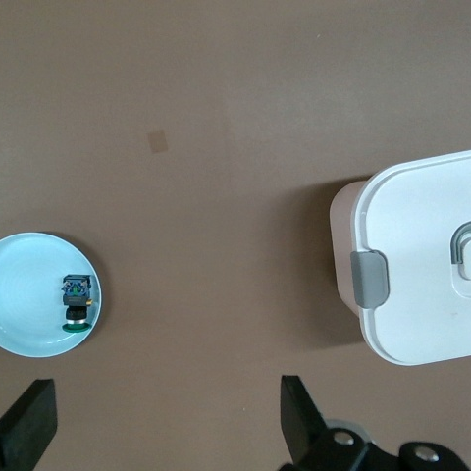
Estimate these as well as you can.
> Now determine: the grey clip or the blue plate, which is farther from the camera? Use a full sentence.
Of the grey clip and the blue plate, the one with the larger depth is the blue plate.
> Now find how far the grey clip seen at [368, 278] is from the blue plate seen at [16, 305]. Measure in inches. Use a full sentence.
The distance separating the blue plate and the grey clip is roughly 18.6 inches.
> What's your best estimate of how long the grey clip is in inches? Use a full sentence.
The span of the grey clip along its longest direction is 2.6 inches.
